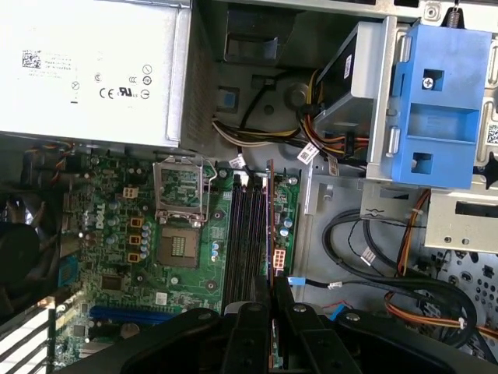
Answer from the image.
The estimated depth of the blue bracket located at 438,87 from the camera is 16.1 cm.
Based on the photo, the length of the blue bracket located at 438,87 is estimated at 8.2 cm.
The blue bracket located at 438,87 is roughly 4.1 cm across.
